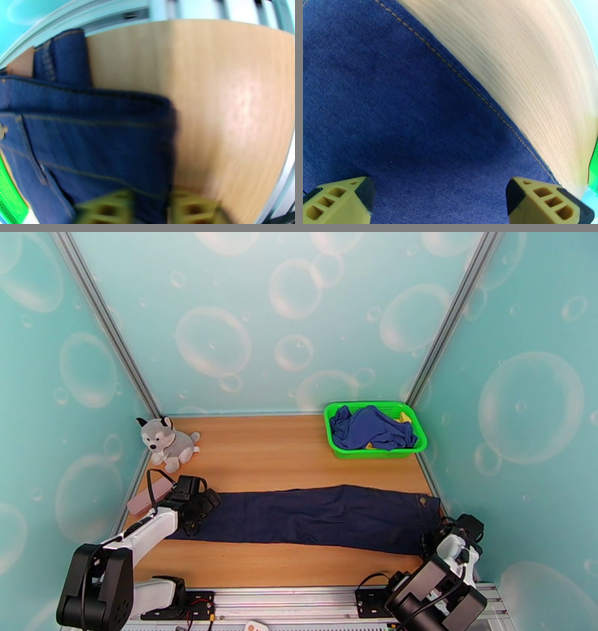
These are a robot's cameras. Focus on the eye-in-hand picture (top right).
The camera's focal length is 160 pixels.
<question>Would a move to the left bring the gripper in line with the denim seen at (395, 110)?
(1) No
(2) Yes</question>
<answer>(2) Yes</answer>
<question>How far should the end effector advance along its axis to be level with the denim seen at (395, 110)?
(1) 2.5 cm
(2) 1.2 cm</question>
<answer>(1) 2.5 cm</answer>
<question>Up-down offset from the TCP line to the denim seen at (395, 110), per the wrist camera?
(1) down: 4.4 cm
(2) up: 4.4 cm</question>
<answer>(2) up: 4.4 cm</answer>
